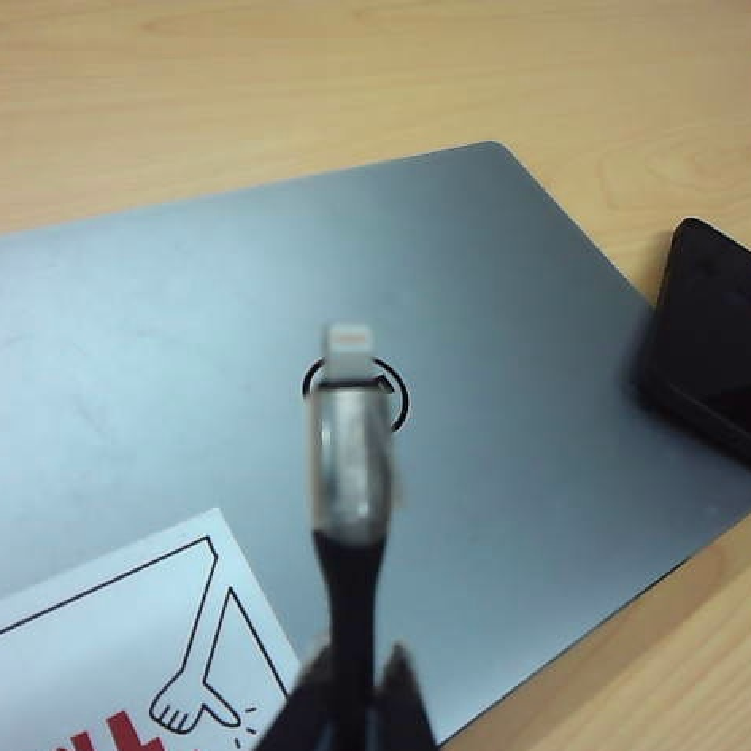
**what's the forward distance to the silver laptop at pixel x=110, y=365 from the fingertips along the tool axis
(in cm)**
approx. 15.2 cm

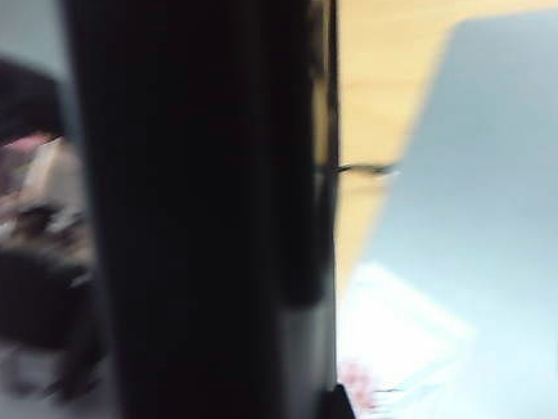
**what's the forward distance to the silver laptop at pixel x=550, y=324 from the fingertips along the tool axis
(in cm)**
approx. 8.4 cm

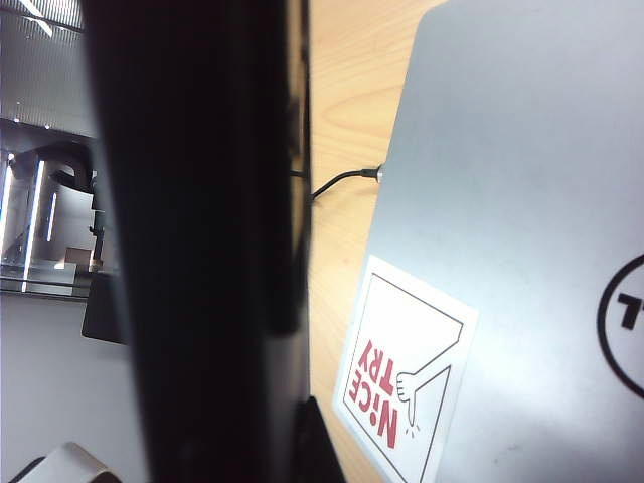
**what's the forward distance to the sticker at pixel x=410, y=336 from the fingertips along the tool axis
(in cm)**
approx. 9.5 cm

